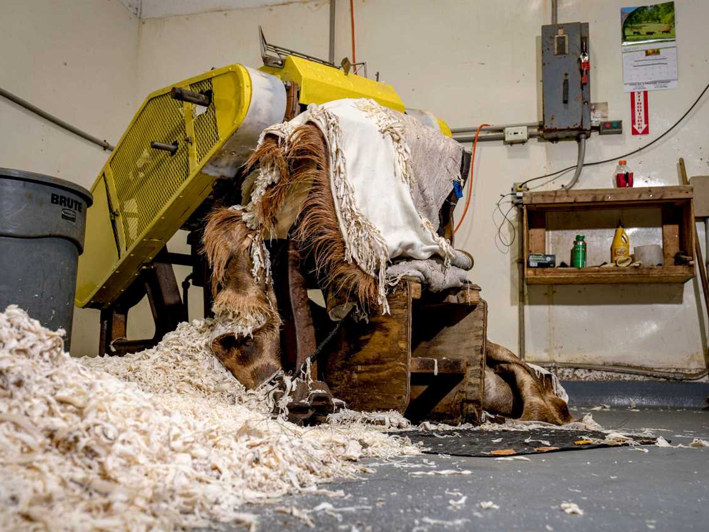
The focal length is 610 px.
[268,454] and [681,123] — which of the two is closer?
[268,454]

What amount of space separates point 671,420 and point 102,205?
2.69 metres

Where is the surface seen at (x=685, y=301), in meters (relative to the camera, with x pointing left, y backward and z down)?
(-1.88, -3.45, 0.20)

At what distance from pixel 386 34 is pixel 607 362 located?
2.47 m

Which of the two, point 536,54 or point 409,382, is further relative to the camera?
point 536,54

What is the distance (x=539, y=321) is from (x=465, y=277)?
5.02ft

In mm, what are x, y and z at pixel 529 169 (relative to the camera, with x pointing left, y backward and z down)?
(-1067, -3714, -590)

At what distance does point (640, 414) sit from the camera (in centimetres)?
288

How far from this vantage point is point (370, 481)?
1.16 m

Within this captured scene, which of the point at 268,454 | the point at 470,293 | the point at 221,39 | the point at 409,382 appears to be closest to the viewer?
the point at 268,454

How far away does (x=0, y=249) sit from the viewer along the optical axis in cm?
212

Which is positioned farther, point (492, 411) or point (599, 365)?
point (599, 365)

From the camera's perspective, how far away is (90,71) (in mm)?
3895

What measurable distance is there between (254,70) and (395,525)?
5.67 ft

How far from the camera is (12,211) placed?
2135 mm

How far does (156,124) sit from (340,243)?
115cm

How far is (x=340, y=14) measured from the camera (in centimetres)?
411

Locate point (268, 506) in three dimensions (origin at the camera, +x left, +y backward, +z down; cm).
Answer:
(14, -97, 38)

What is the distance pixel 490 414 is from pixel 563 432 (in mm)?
406

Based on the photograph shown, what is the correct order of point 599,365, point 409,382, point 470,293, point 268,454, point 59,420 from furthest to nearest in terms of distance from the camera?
point 599,365 > point 470,293 > point 409,382 > point 268,454 > point 59,420

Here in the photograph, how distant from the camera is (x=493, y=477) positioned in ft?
4.03

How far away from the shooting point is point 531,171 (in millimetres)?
3710

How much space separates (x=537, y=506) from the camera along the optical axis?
1.01 m
